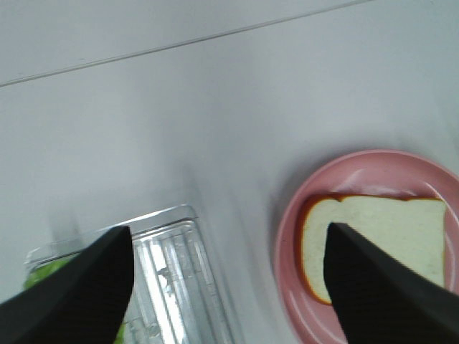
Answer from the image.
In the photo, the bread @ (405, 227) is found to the right of the gripper.
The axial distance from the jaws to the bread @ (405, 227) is 16 cm.
